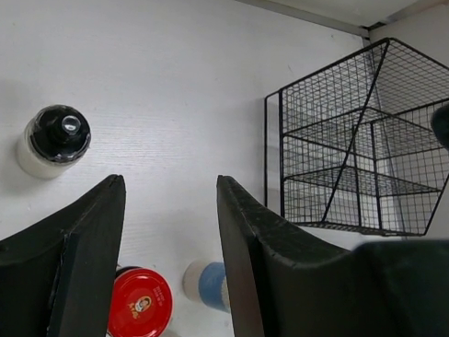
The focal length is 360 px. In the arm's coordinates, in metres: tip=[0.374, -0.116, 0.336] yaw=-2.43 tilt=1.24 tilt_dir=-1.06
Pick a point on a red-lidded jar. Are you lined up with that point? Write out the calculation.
Red-lidded jar: pixel (142, 305)
Going straight down, the gripper lands at: (43, 227)
Error right in the image ≈ 0.070 m
Error up in the image ≈ -0.074 m
Image right, in the arm's axes = (cos(yaw), sin(yaw)) = (cos(-2.43), sin(-2.43)) = (-0.757, -0.653)
Image up, in the arm's axes = (-sin(yaw), cos(yaw)) = (0.653, -0.757)
Move = error right × image right + error up × image up = 0.070 × (-0.757, -0.653) + (-0.074) × (0.653, -0.757) = (-0.101, 0.010) m
New position = tip + move = (0.374, -0.116) + (-0.101, 0.010) = (0.273, -0.106) m
Length of the move = √((-0.101)² + 0.010²) = 0.101 m
Lined up (within 0.02 m)? 0.101 ≥ 0.02, so no
